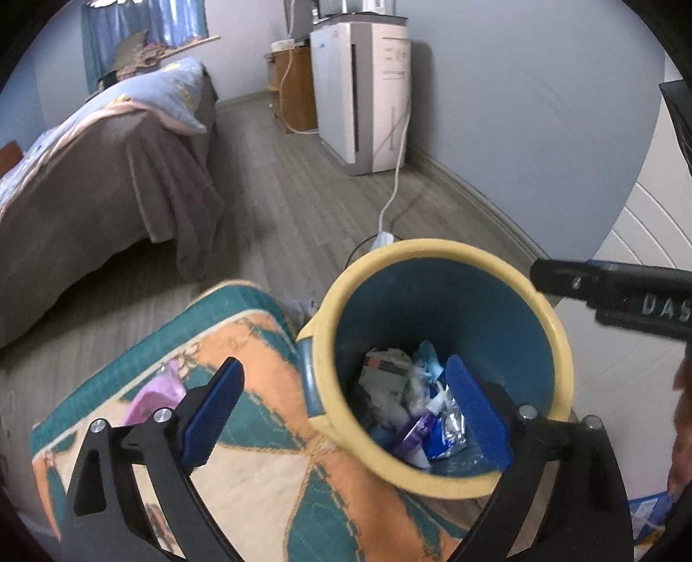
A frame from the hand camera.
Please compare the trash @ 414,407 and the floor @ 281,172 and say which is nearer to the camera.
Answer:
the trash
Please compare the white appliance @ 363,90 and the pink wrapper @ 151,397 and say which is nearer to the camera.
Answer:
the pink wrapper
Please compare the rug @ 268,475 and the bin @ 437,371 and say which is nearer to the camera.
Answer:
the rug
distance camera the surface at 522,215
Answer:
56.9 centimetres
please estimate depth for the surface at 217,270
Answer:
63.8 centimetres
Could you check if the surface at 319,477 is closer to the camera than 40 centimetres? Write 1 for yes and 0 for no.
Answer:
1
